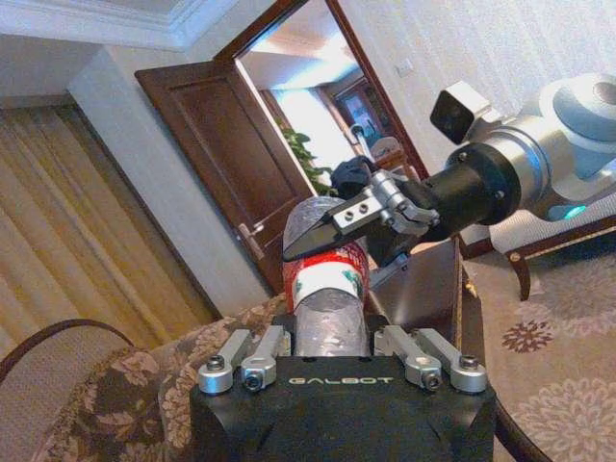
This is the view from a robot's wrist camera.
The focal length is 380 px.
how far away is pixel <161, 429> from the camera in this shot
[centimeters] Its depth is about 143.2 cm.
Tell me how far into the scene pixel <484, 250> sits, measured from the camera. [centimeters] About 252.6 cm from the camera.
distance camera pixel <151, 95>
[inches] Estimated at 82.0 in.
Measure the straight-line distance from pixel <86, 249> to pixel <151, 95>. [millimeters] Just about 1089 mm.
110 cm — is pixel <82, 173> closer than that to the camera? No.
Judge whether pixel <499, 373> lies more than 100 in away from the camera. No.
